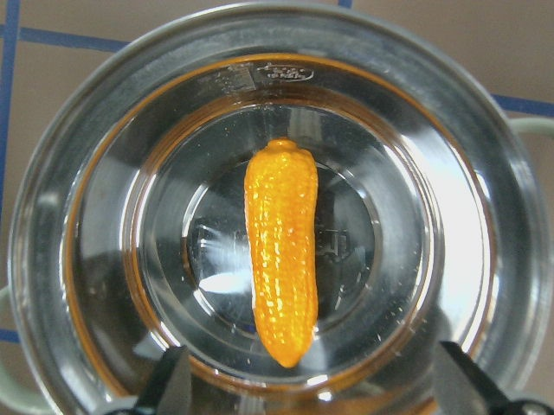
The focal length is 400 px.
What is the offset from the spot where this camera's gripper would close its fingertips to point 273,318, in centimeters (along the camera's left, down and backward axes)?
(1.6, 0.6, -7.1)

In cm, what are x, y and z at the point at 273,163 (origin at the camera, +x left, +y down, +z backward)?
(0.5, -2.3, -22.2)

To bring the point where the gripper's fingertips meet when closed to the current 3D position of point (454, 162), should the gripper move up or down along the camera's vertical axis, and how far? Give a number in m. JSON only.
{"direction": "up", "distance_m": 0.081}

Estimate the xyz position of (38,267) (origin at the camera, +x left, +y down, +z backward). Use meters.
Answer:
(0.111, 0.029, -0.182)

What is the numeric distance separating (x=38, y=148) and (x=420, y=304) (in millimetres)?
226

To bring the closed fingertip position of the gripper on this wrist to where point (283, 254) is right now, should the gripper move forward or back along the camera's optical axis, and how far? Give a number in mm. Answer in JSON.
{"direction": "forward", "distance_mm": 63}

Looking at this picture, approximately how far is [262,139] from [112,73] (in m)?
0.102

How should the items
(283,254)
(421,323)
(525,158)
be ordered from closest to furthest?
(525,158) < (283,254) < (421,323)

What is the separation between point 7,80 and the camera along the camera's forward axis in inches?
11.98

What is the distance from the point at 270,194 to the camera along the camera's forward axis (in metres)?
0.219

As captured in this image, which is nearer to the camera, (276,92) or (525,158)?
(525,158)

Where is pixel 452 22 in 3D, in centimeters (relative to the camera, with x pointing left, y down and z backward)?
(-12.4, -13.3, -29.0)

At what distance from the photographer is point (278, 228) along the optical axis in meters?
0.221

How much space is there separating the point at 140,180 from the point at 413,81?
161mm

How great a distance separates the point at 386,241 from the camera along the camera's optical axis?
0.264m

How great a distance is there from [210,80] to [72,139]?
70 mm

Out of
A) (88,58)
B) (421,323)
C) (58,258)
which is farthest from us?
(88,58)

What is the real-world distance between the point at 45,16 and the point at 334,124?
0.767ft

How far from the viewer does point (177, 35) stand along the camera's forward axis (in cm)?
17.5

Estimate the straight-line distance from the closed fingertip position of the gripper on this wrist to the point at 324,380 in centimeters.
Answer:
11.9

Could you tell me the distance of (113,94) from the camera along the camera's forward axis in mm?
180

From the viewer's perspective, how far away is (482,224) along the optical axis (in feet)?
0.625

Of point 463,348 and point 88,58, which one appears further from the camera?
point 88,58

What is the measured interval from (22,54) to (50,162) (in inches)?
7.16

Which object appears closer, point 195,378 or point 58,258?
point 58,258

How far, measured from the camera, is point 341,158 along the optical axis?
258 mm

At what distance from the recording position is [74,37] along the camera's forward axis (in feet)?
0.978
